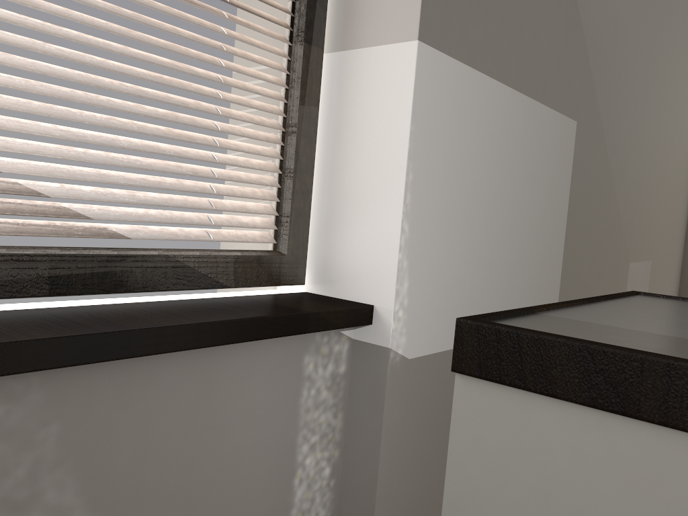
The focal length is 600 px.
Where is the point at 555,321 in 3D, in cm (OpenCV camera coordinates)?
(23, 7, 64)

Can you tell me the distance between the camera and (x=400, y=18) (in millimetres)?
1401

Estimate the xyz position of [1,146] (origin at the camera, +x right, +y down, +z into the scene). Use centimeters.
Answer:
(-57, -19, 100)

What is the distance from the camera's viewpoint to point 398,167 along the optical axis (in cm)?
140

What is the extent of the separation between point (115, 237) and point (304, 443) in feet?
2.07

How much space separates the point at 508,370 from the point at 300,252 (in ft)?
3.38

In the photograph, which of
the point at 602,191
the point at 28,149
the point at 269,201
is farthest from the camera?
the point at 602,191

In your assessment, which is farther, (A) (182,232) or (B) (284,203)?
(B) (284,203)

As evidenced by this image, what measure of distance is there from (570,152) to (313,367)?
1.38 metres

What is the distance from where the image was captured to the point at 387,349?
1423 mm

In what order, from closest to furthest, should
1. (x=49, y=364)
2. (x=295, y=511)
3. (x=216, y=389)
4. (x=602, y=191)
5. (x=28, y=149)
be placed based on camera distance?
(x=49, y=364), (x=28, y=149), (x=216, y=389), (x=295, y=511), (x=602, y=191)

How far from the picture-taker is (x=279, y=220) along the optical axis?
1.51 meters

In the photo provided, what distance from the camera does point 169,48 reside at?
121 centimetres

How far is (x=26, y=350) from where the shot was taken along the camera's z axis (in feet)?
2.71

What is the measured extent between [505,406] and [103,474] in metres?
0.75

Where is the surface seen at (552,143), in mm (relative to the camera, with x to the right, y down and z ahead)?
(720, -395, 2057)

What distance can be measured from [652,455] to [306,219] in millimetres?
1146

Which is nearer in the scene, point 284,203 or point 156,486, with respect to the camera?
point 156,486

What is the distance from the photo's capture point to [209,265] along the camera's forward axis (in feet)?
4.31

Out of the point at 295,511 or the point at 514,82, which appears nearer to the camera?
the point at 295,511

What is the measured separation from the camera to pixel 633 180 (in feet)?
9.48

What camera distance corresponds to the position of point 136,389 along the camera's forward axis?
3.38ft

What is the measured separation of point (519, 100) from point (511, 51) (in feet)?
0.49
